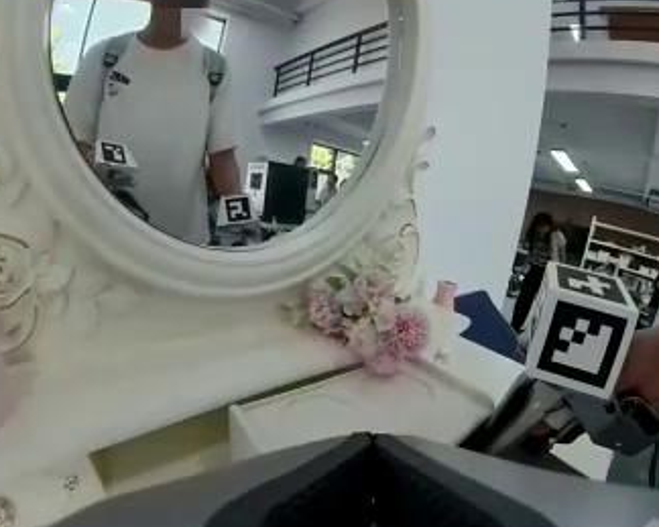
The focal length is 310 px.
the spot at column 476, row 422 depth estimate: 27 cm
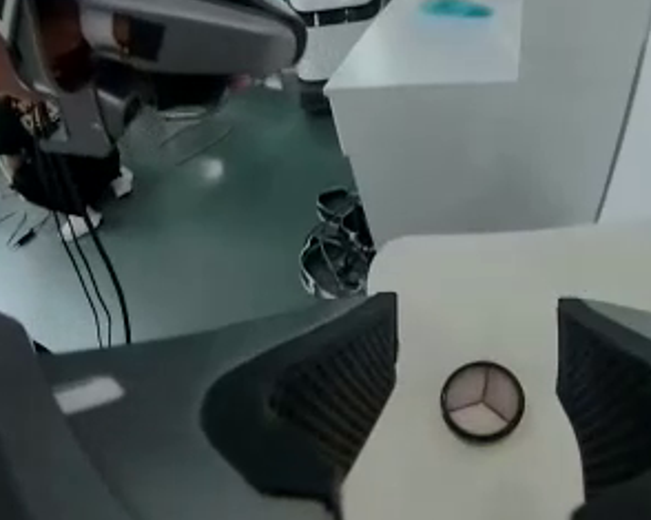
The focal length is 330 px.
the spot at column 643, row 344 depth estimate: 5 cm
